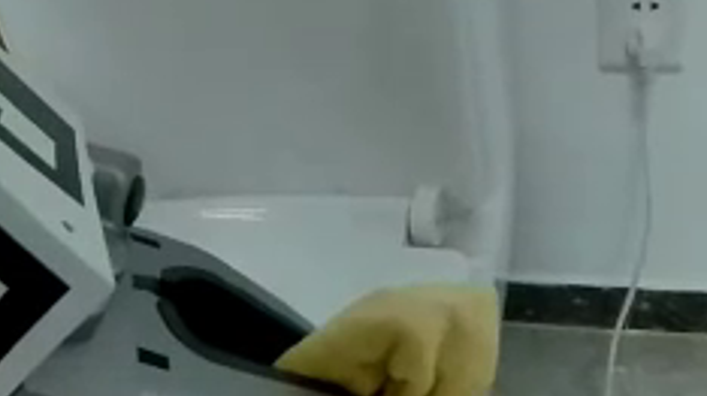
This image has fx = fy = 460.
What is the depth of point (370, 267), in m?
0.256
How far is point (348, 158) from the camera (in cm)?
27.3
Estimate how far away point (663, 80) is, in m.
0.389
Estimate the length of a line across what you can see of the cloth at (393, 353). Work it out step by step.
Physical size: about 8.0 cm
Opposite edges: (285, 353), (497, 353)
Size in the image = 497 - 285 = 212 px
